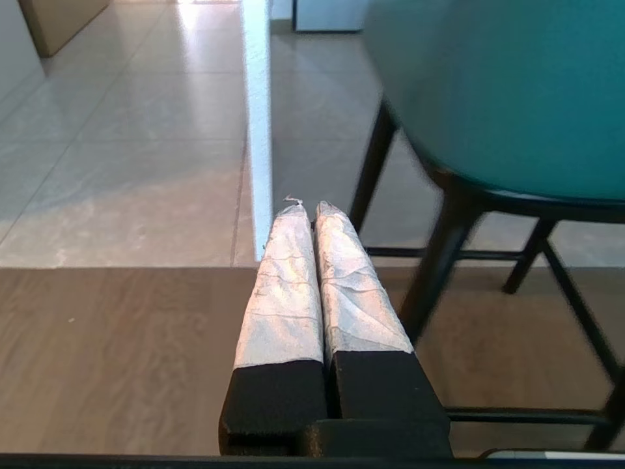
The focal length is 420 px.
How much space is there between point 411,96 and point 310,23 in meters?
2.151

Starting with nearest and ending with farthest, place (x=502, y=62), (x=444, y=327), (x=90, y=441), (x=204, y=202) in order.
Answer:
(x=502, y=62), (x=90, y=441), (x=444, y=327), (x=204, y=202)

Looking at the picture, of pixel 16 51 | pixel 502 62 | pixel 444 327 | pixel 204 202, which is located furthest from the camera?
pixel 16 51

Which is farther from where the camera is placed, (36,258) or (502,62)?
(36,258)

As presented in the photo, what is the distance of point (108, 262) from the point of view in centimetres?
98.5

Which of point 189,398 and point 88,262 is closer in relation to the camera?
point 189,398

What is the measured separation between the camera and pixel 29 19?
183.5 centimetres

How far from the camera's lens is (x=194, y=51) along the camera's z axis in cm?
203.7

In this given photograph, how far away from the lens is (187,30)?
2258 millimetres

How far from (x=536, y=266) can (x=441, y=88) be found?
0.892 metres

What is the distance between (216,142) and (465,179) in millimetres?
1177

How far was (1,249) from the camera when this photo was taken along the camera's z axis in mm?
991

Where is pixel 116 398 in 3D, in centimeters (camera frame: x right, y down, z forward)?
(-36.4, 30.4, 74.6)

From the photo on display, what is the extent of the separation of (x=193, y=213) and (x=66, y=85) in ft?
3.545

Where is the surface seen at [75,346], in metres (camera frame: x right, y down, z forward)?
(-0.482, 0.229, 0.813)

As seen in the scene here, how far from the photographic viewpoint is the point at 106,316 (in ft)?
2.864

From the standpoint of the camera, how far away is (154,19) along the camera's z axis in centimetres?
239.6

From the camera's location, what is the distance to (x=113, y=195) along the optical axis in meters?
1.178

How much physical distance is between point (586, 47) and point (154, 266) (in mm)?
924

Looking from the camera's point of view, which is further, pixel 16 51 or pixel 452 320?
pixel 16 51

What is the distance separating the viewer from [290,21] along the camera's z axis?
7.521 ft

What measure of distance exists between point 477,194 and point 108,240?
94.2 centimetres

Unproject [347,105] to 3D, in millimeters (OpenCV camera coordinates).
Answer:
(134, -503, 1673)
